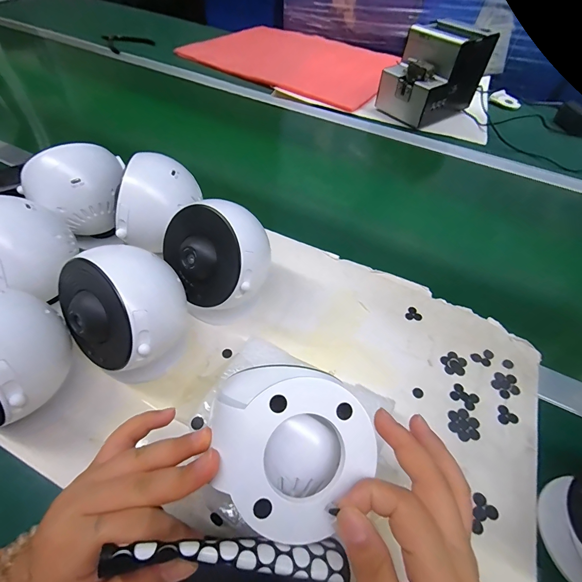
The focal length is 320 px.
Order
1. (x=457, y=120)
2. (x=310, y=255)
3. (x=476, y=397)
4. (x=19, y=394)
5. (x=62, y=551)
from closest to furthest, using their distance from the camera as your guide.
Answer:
(x=62, y=551) < (x=19, y=394) < (x=476, y=397) < (x=310, y=255) < (x=457, y=120)

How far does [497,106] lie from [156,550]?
102.5cm

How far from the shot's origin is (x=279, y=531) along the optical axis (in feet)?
0.565

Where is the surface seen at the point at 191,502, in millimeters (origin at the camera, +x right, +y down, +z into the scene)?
(-70, 149, 228)

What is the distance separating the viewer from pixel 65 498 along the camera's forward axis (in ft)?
0.553

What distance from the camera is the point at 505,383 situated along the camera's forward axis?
1.092 ft

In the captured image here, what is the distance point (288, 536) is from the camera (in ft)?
0.567

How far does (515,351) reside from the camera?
0.352 metres

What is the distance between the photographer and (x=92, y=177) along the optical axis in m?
0.351

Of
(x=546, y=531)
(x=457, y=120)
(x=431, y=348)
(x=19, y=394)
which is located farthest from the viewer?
(x=457, y=120)

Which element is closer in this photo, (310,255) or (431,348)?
(431,348)

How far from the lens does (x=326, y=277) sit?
40.7 centimetres

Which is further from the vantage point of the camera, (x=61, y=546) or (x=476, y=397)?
(x=476, y=397)

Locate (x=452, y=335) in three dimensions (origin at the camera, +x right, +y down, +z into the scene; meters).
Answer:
(0.183, 0.050, 0.365)

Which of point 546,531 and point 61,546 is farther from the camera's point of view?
point 546,531

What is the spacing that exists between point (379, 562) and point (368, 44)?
1203 mm

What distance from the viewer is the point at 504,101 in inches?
30.68

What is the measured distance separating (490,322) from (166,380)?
1.195 feet

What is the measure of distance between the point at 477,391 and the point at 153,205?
0.384 m

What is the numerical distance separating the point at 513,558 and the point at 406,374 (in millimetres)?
156

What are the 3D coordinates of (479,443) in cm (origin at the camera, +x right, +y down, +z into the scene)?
(17.4, 14.1, 29.8)

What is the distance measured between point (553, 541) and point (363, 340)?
220 millimetres

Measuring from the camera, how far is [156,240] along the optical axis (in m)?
0.346
